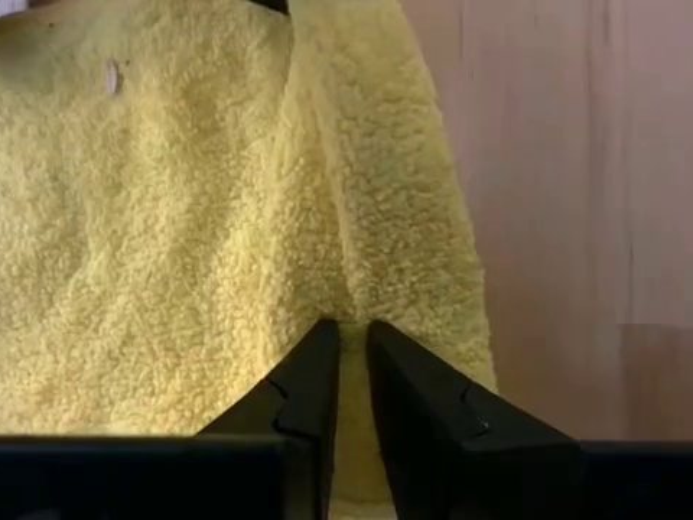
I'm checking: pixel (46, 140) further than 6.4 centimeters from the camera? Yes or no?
Yes.
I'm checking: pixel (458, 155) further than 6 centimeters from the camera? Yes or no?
Yes.
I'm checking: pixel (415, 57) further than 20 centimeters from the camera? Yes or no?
No.
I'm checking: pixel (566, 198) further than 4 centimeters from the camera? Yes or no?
Yes.
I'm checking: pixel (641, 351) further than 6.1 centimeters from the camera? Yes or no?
Yes.
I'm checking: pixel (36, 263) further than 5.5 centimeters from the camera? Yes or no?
Yes.
